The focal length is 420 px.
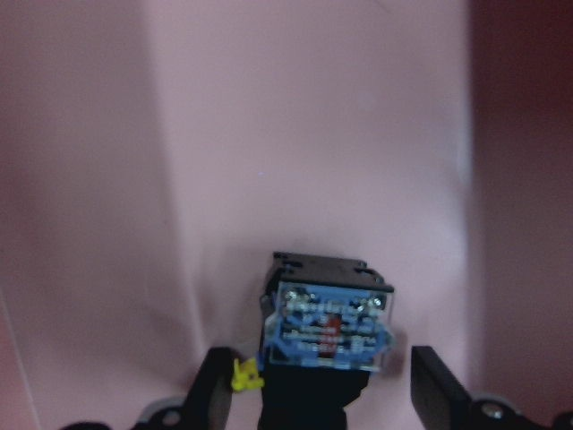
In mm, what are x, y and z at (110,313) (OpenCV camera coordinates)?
(-60, 33, 140)

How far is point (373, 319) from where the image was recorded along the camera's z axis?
0.400 feet

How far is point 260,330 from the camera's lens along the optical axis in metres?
0.147

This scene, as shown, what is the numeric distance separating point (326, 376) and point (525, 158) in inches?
3.90

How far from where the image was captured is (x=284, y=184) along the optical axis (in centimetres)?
13.6

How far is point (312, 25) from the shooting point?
0.412ft

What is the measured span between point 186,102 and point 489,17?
0.098 m

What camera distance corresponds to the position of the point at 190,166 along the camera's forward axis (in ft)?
0.431

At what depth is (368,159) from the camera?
137 millimetres

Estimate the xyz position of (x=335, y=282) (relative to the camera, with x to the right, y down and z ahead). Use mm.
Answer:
(14, 19, 120)

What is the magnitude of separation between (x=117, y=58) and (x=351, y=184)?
0.081 metres

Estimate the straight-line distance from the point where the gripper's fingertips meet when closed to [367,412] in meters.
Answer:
0.026

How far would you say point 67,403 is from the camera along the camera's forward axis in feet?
0.479

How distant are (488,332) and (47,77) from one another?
173 millimetres

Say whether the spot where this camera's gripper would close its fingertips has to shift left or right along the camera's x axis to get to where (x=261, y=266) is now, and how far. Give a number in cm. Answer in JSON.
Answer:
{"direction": "left", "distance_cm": 2.1}

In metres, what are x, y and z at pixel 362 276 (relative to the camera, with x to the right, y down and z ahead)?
(0.023, 0.019, 0.128)

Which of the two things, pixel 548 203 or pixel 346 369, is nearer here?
pixel 346 369

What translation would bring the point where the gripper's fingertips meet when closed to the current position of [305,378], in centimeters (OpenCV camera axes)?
(-0.7, -1.0, -3.9)

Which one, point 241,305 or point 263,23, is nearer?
point 263,23

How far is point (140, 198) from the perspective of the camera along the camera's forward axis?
13.2 centimetres

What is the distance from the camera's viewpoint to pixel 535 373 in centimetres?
16.3

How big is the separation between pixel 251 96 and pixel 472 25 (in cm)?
7.3

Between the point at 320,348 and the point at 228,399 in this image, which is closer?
the point at 320,348

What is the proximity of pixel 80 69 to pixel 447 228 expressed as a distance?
5.05 inches
